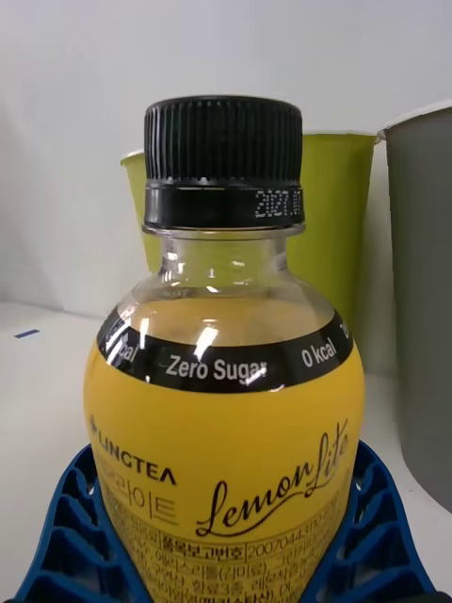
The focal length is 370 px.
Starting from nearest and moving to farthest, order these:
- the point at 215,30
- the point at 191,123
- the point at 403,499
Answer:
the point at 191,123 < the point at 403,499 < the point at 215,30

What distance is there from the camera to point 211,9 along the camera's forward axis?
0.370 meters

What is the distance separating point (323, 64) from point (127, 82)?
0.822ft

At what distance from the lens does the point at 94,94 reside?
49.1 centimetres

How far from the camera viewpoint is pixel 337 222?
0.796 ft

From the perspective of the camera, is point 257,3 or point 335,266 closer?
point 335,266

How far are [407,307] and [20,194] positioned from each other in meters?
0.686

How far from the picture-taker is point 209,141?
78 millimetres

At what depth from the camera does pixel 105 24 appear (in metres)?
0.445

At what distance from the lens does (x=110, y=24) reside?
441mm

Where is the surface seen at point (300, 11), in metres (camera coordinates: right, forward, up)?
(0.068, 0.328, 0.261)

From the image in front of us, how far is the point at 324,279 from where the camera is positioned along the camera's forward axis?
25.2cm

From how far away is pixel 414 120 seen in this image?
17.8 centimetres

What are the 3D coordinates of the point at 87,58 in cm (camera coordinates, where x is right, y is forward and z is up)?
(-18.0, 47.8, 31.8)

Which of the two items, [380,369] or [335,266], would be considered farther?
[380,369]

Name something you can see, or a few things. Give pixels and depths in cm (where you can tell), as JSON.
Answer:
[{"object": "yellow bottle", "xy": [223, 415]}, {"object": "gray bin", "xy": [424, 301], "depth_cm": 20.3}, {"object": "light green bin", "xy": [330, 218], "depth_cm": 23.7}]

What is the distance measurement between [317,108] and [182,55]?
0.171 m
